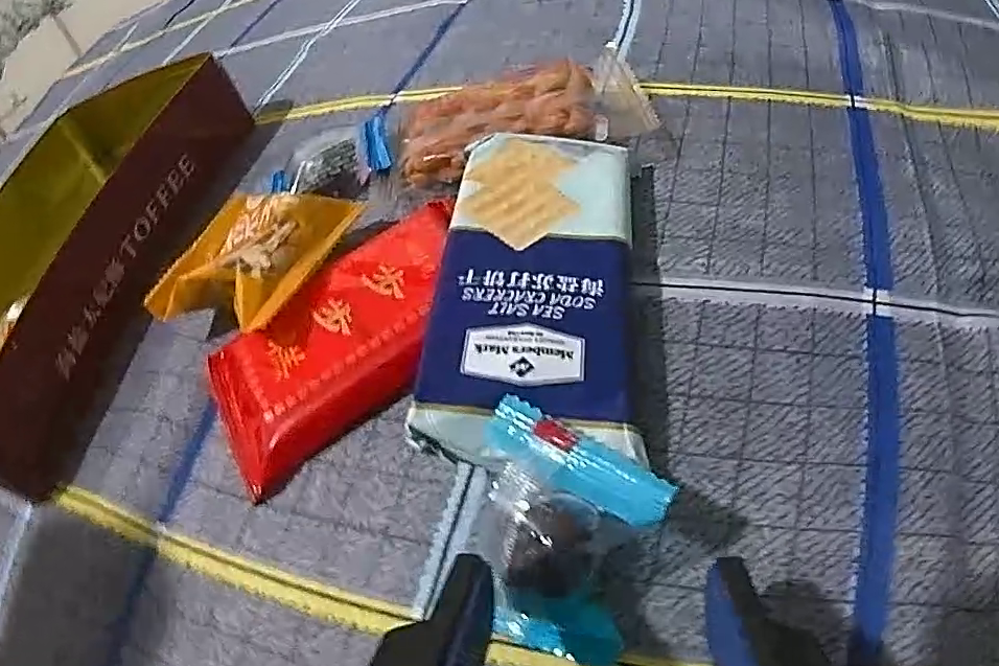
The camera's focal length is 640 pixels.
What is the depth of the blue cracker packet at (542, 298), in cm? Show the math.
True size ≈ 5.1 cm
Opposite edges: (434, 298), (628, 299)
Apparent size = √((628 − 434)² + (299 − 298)²) = 194 px
Depth = focal length × true size / apparent size = 640 × 5.1 / 194 = 16.8 cm
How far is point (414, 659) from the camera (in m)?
0.08
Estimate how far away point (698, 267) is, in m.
0.19
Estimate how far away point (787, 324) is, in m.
0.18
